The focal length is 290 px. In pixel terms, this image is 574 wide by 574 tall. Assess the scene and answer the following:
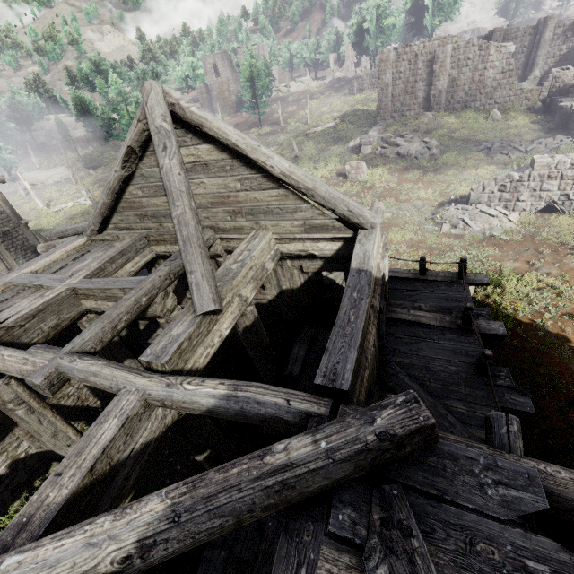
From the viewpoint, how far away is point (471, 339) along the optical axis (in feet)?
23.5

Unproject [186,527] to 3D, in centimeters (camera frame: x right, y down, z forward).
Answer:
(-72, 172, 205)

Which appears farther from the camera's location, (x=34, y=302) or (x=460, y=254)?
(x=460, y=254)

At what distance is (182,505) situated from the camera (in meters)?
2.12

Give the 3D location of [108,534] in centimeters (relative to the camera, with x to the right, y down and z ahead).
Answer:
(-128, 178, 206)

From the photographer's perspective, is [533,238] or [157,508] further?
[533,238]

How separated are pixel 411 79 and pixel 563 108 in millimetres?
12797

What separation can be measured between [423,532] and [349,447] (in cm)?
79

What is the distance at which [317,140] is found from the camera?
33.1 metres

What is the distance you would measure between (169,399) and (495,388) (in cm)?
642

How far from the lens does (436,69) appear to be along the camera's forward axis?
26.7 metres

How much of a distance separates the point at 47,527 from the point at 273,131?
5081cm

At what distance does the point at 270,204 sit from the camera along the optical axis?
6.52 meters

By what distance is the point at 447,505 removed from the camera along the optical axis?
2.28 meters

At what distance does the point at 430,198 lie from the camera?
17.2 meters

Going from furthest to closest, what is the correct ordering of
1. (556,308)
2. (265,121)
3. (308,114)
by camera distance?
(265,121), (308,114), (556,308)

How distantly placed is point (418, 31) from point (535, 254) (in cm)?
5704

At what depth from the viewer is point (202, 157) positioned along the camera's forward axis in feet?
21.0

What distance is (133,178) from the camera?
7402 mm

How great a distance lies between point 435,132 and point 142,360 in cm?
2694

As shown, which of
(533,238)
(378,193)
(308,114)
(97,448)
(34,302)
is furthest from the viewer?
(308,114)

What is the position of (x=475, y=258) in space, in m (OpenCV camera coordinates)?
(8.16, -1.22, 12.41)
